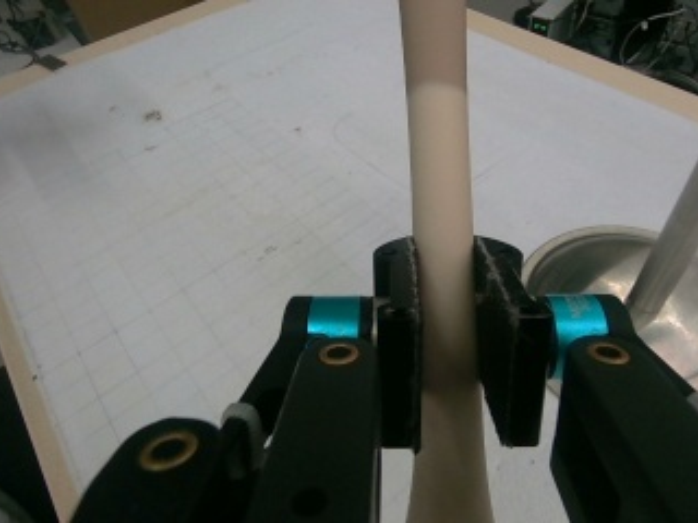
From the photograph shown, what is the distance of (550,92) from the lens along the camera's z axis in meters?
0.43

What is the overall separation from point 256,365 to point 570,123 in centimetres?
32.4

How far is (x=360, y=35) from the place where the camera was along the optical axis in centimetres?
54.6

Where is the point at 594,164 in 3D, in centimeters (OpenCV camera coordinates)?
(19.4, -7.7, 35.7)

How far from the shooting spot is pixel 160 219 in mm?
388

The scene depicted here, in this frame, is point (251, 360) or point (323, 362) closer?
point (323, 362)

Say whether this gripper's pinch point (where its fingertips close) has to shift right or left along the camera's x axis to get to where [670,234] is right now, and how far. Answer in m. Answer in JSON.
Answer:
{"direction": "right", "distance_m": 0.133}

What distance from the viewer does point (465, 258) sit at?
99 millimetres

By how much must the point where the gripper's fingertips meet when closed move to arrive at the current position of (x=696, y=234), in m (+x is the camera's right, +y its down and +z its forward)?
(0.139, -0.019, 0.090)

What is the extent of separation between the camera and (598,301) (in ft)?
0.26

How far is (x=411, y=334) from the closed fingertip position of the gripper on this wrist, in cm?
3.8

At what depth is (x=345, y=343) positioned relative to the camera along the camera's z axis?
0.236 feet

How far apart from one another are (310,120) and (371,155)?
83mm

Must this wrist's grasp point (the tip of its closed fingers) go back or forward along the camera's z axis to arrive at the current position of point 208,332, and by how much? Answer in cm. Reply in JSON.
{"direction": "forward", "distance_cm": 20.0}

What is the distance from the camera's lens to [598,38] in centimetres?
153.6

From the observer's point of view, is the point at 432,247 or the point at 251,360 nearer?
the point at 432,247

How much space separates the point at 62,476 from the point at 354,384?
274mm

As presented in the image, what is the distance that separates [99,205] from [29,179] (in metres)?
0.09

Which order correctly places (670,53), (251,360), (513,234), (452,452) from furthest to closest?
(670,53), (513,234), (251,360), (452,452)

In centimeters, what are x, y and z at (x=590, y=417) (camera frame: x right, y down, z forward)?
(3.2, 2.0, 5.9)

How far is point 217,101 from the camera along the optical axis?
0.49 metres

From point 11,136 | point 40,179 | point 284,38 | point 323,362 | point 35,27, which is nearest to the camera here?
point 323,362

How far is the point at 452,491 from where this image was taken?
0.10 meters

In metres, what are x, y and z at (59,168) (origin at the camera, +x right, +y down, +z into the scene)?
(-0.259, -0.084, 0.452)

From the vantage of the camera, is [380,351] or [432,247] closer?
[380,351]

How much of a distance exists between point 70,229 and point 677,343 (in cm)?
43.2

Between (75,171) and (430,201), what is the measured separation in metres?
0.44
